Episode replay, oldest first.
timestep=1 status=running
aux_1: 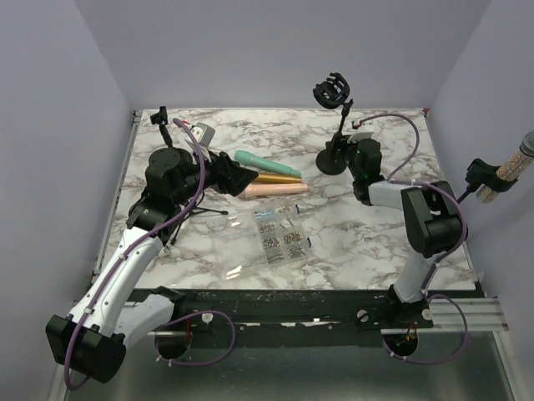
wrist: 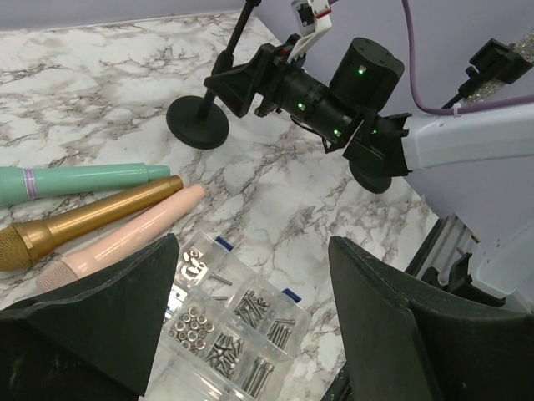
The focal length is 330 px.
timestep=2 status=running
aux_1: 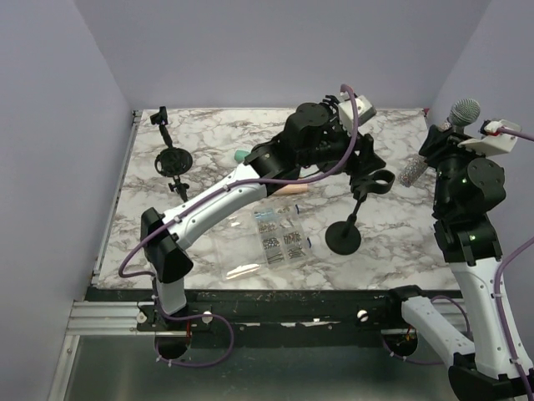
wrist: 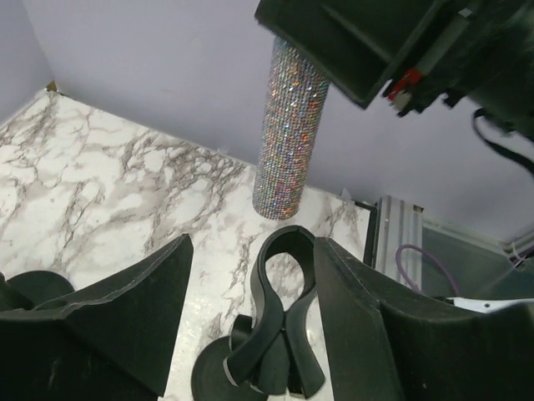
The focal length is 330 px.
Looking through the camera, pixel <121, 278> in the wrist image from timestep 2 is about 0.093 m away.
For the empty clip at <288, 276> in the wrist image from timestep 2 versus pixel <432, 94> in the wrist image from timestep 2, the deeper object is the empty clip at <288, 276> in the wrist image from timestep 2.
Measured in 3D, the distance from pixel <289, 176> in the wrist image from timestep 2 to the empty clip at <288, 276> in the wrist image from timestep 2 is 0.346 m.
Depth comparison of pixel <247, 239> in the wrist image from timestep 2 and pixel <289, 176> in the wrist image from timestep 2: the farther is pixel <247, 239> in the wrist image from timestep 2.
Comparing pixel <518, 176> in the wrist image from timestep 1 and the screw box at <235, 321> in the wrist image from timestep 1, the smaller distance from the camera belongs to the screw box at <235, 321> in the wrist image from timestep 1.
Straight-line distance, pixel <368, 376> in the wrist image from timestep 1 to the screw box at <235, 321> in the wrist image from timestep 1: 0.353 m.
